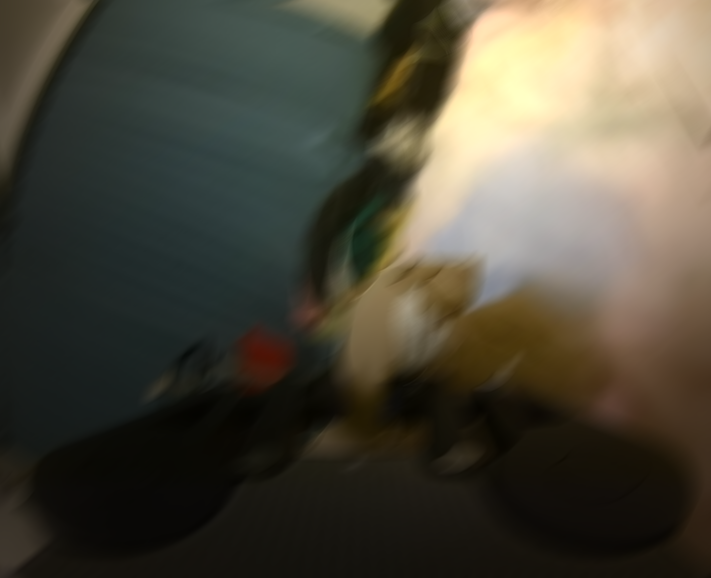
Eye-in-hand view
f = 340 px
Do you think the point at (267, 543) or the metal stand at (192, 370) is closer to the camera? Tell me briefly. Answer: The point at (267, 543), by the look of it.
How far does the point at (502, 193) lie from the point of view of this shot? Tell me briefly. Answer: 1.2ft or so.
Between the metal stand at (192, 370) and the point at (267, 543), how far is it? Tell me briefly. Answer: The distance is about 4.4ft.
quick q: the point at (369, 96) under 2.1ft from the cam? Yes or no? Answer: No
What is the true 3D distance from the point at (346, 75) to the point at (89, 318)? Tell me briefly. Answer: Best guess: 6.0ft.
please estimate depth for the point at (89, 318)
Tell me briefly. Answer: Estimated at 4.4ft.
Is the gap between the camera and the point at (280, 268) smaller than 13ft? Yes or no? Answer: Yes
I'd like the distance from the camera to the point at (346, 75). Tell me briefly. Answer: About 5.0ft.
